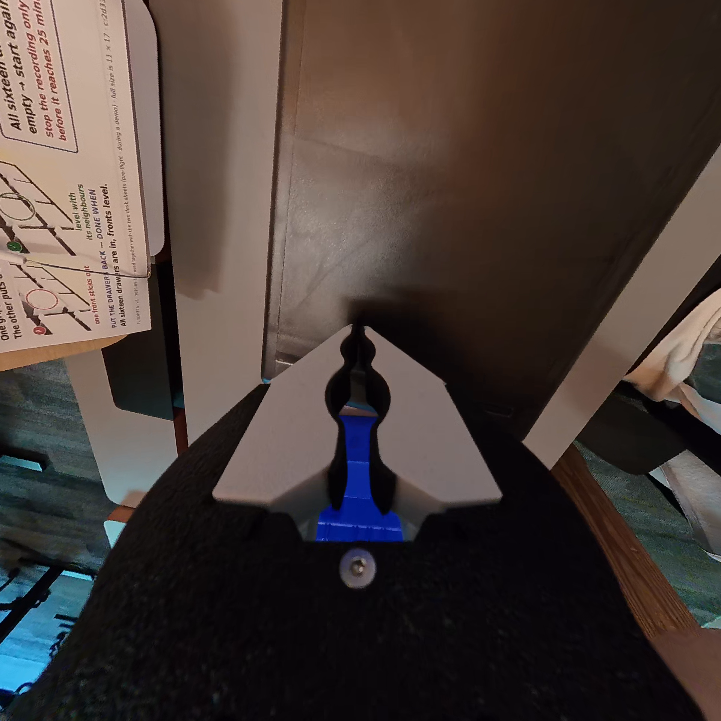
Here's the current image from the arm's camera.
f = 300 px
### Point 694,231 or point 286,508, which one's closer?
Point 286,508.

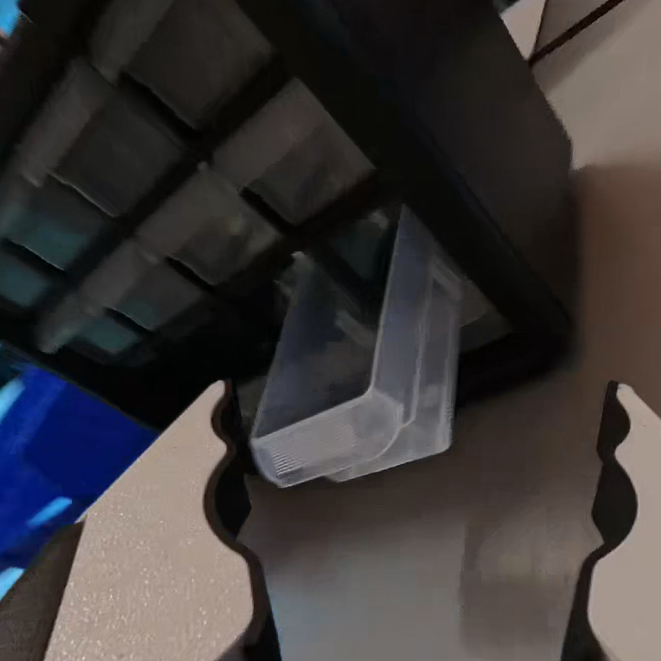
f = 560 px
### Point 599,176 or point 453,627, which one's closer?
Point 453,627.

